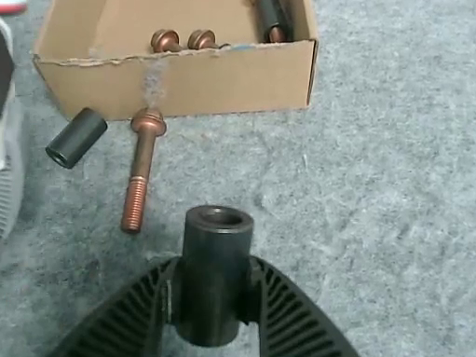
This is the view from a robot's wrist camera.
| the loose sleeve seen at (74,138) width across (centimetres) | 2 |
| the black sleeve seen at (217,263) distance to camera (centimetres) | 11 |
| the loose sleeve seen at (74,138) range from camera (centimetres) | 24 |
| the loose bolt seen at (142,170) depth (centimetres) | 23 |
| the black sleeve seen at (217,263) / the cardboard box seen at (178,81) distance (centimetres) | 15 |
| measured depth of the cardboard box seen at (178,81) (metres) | 0.23 |
